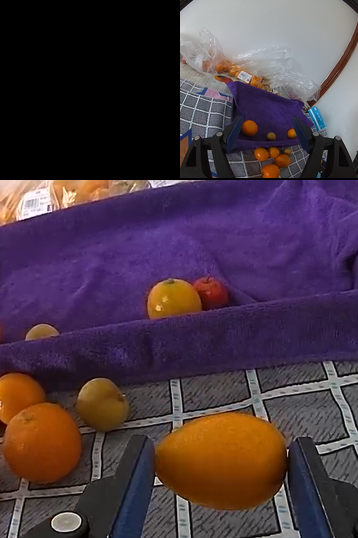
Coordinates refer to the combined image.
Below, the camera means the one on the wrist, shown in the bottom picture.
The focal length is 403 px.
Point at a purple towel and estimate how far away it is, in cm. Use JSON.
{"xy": [201, 241], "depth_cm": 32.7}
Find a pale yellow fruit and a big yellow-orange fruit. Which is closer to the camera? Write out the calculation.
Pale yellow fruit: pixel (102, 403), depth ≈ 19.3 cm
Big yellow-orange fruit: pixel (222, 460), depth ≈ 10.5 cm
Compare the depths: 10.5 < 19.3
Answer: big yellow-orange fruit
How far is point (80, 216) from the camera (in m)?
0.355
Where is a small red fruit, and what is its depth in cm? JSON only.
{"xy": [213, 291], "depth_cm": 24.6}
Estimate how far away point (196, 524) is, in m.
0.157
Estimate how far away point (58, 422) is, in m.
0.178
